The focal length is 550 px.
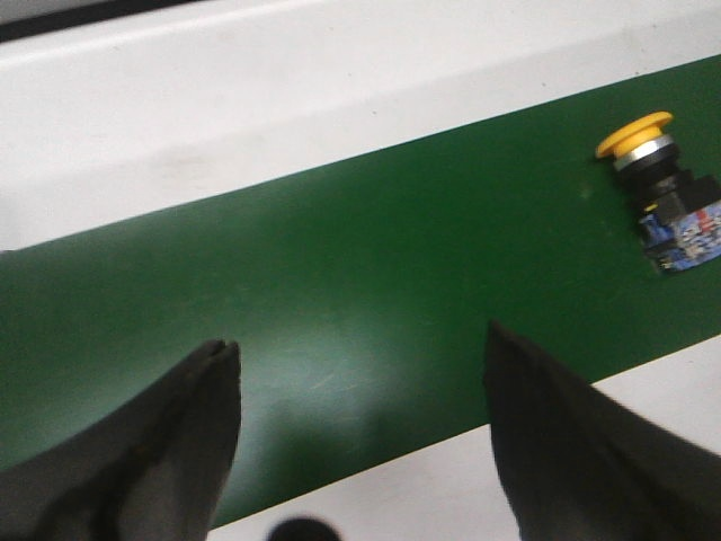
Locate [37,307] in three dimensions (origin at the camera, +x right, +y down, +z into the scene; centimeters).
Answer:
(-15.2, 2.9, 26.2)

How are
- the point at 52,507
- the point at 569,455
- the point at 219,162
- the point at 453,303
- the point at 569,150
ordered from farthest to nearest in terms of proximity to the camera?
the point at 219,162, the point at 569,150, the point at 453,303, the point at 569,455, the point at 52,507

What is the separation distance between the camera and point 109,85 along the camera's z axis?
1.241 feet

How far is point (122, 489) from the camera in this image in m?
0.069

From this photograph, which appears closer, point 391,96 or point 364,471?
point 364,471

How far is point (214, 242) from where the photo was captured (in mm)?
278

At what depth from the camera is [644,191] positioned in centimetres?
28.4

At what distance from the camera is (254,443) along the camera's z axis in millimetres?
250

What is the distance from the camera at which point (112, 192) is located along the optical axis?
13.82 inches

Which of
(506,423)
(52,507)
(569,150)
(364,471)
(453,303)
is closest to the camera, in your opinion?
(52,507)

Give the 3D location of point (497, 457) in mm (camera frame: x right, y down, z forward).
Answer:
(28, 43, 114)

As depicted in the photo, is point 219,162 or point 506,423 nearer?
point 506,423

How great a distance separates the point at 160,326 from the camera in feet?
0.864

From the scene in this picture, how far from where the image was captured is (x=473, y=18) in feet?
1.327

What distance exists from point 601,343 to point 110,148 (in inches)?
12.36

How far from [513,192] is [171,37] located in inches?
10.30

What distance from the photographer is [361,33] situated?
15.62 inches

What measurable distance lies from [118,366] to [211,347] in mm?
171

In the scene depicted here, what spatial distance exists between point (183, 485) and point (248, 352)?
177 mm

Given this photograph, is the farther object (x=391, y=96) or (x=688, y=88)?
(x=391, y=96)

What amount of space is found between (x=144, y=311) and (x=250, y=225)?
65mm

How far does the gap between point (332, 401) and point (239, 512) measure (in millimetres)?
60

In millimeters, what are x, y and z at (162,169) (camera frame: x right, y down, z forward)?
(-128, -49, 358)
